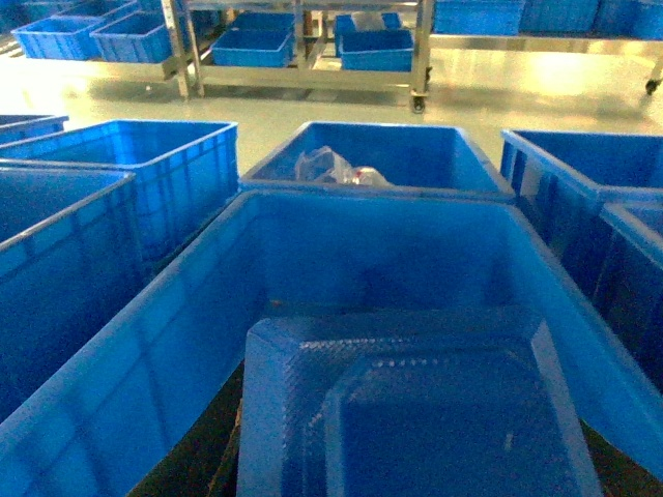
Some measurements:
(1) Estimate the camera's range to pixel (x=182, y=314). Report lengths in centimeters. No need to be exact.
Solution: 34cm
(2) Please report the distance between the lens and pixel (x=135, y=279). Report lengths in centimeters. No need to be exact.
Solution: 58cm
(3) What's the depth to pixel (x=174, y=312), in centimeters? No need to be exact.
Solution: 33cm
